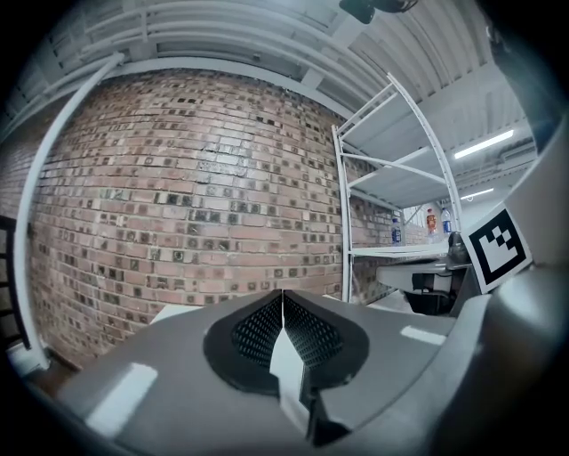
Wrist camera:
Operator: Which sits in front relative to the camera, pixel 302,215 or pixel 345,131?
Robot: pixel 302,215
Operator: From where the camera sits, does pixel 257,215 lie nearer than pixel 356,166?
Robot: yes
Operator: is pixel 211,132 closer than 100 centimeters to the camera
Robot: yes
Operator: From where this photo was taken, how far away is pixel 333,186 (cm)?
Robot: 86.9
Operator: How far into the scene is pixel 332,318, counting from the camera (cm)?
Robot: 6.3
